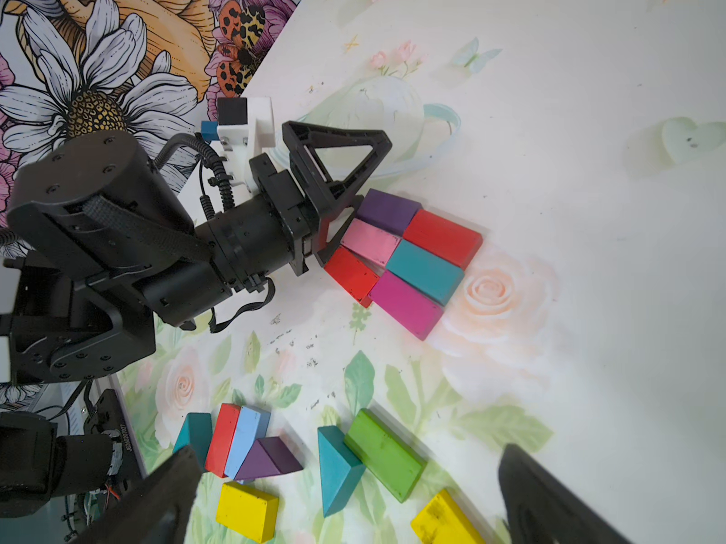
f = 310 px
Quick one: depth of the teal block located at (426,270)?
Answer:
26.0 cm
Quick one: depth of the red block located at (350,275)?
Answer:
29.5 cm
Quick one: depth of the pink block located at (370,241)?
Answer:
29.5 cm
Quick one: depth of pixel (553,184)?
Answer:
25.0 cm
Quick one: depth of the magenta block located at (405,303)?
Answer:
25.9 cm
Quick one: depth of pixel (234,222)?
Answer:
22.8 cm
